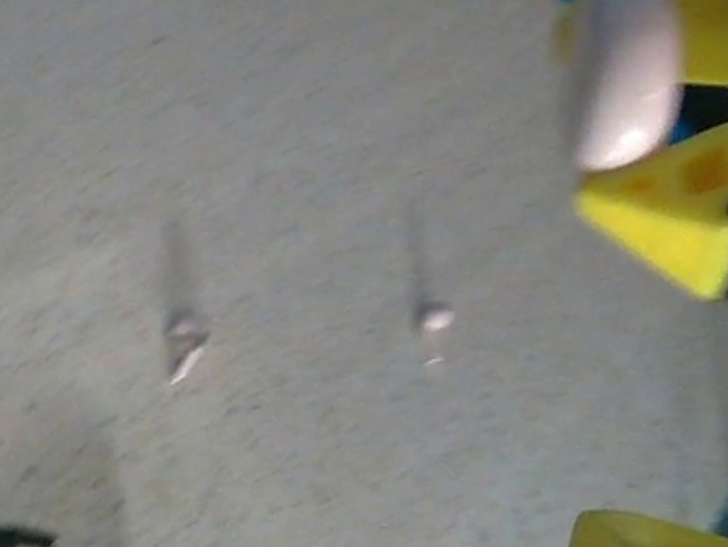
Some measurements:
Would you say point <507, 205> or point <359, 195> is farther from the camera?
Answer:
Point <507, 205>.
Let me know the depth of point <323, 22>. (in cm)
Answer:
About 52.8 centimetres.
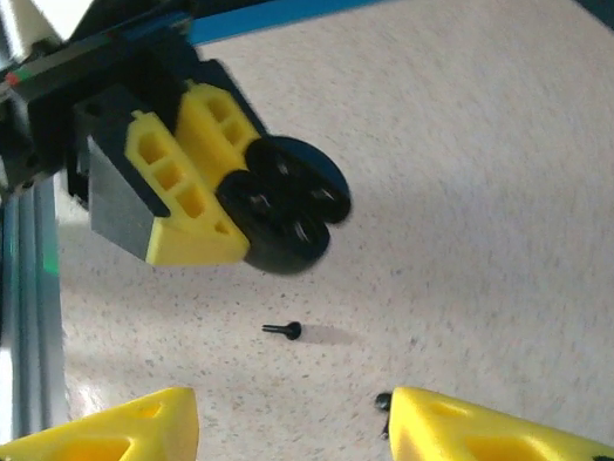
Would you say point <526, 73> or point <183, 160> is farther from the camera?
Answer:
Point <526, 73>.
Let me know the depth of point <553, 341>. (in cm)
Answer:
About 37.6 centimetres.
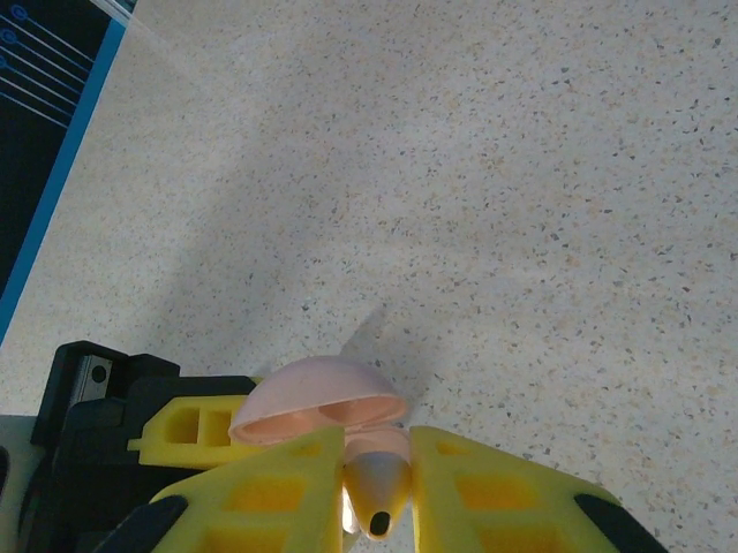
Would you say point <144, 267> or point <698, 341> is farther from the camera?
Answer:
Point <144, 267>.
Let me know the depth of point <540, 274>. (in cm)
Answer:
About 23.9 centimetres.
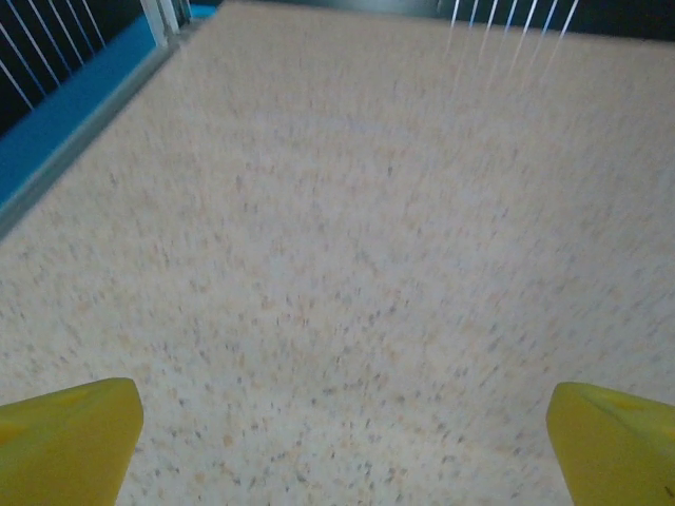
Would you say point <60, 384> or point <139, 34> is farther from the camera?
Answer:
Point <139, 34>.
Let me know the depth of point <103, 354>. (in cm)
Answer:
About 20.5 centimetres.
